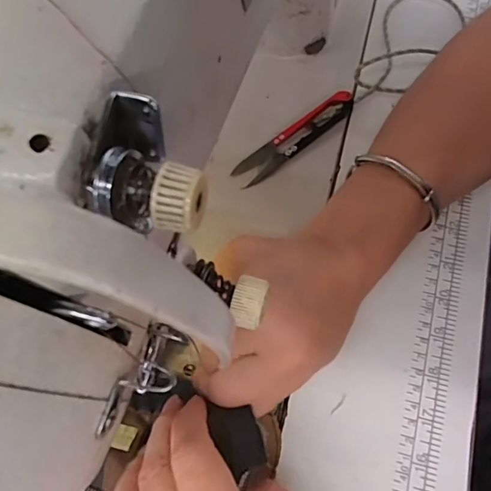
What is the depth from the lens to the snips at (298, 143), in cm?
34.6
